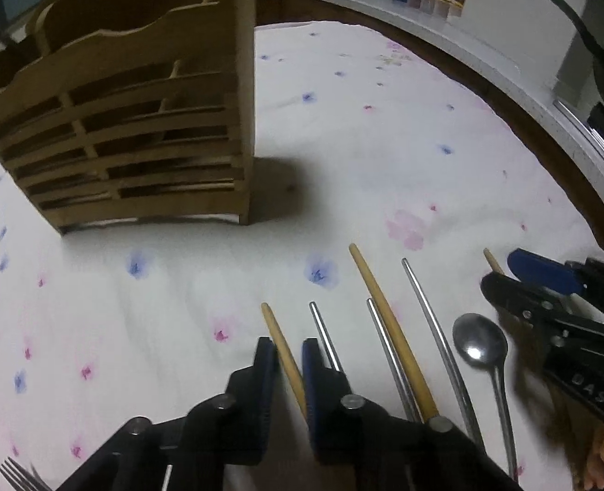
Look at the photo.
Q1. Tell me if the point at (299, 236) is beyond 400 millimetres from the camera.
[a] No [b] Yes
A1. a

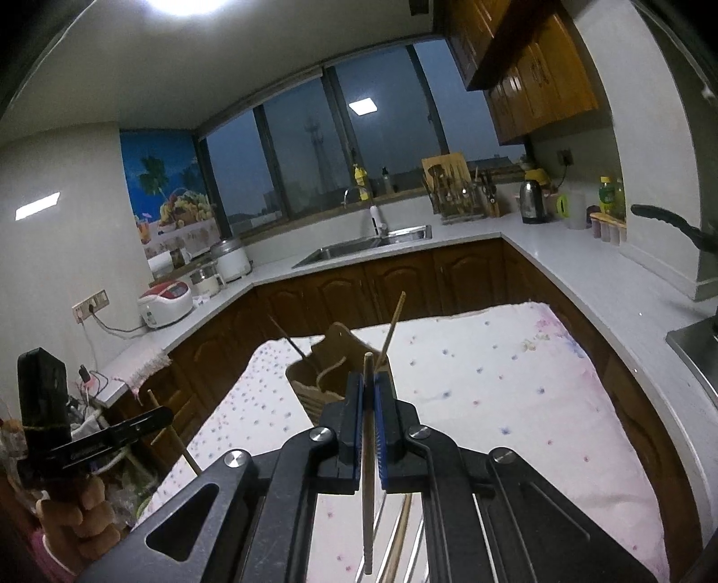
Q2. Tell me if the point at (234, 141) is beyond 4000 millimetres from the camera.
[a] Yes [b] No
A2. b

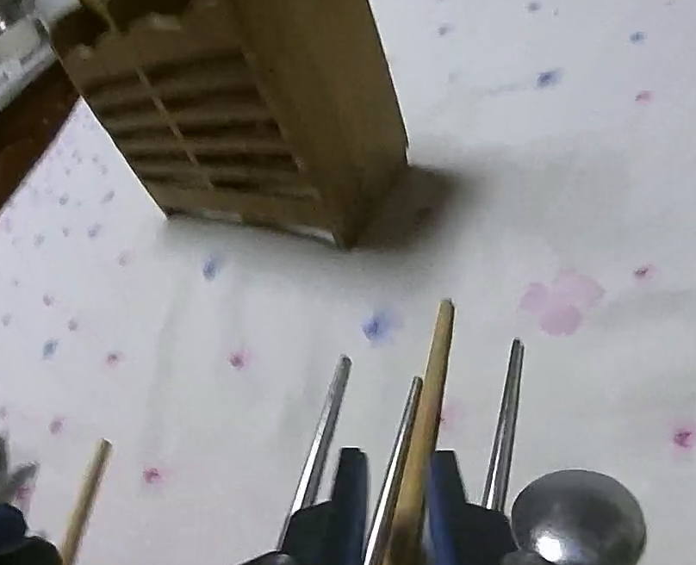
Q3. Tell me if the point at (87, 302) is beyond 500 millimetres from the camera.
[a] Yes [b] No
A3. b

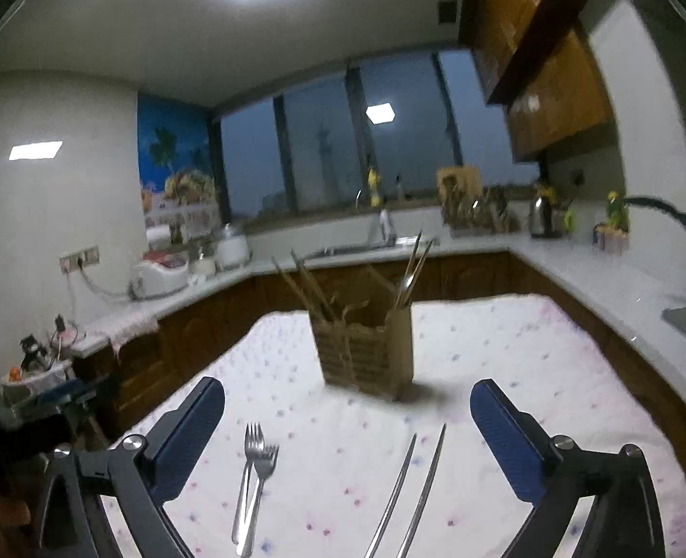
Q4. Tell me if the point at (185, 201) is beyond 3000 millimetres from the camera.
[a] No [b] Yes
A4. a

